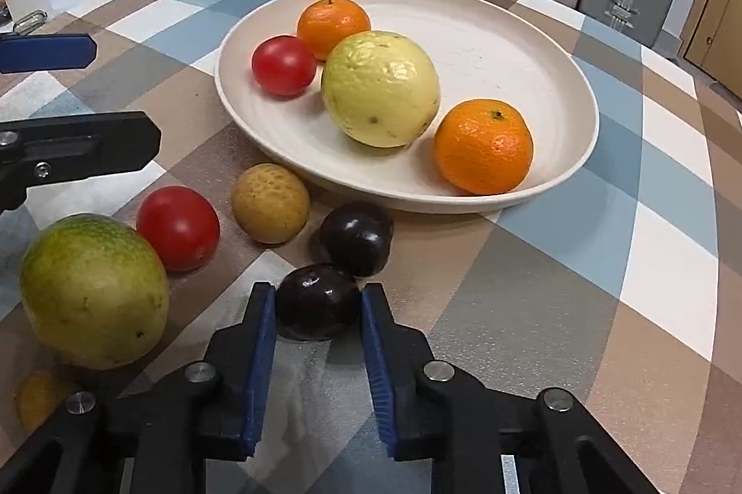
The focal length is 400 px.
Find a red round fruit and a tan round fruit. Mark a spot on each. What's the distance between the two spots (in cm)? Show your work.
Red round fruit: pixel (176, 218), depth: about 12.7 cm
Tan round fruit: pixel (270, 198), depth: about 13.4 cm
Offset across the image: about 3.2 cm
Depth offset = 13.4 - 12.7 = 0.7 cm
Total distance = sqrt(offset across the image^2 + depth offset^2) = sqrt(3.2^2 + 0.7^2) = 3.3 cm
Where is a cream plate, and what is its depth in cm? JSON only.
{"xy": [483, 51], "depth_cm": 23.2}
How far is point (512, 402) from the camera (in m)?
0.071
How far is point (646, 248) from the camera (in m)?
0.141
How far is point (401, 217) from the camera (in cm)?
15.7
